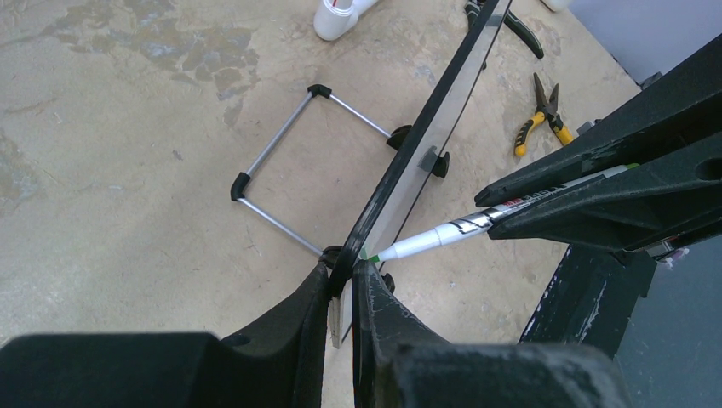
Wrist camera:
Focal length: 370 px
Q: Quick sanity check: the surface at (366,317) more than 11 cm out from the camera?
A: nope
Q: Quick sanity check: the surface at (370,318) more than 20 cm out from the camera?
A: nope
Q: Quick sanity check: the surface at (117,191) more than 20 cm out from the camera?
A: yep
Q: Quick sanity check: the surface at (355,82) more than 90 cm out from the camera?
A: nope
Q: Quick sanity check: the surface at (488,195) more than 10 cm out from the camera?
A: yep
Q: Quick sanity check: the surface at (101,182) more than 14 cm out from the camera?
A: yep
